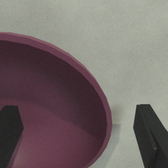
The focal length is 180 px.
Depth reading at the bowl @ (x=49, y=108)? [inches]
5.4
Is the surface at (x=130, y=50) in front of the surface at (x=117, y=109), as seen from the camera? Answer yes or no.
yes
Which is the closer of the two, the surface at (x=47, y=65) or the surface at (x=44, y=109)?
surface at (x=47, y=65)
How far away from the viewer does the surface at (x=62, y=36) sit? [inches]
4.5
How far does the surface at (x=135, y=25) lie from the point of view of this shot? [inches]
4.4
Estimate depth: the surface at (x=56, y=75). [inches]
4.9
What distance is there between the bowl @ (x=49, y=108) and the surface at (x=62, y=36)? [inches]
2.2
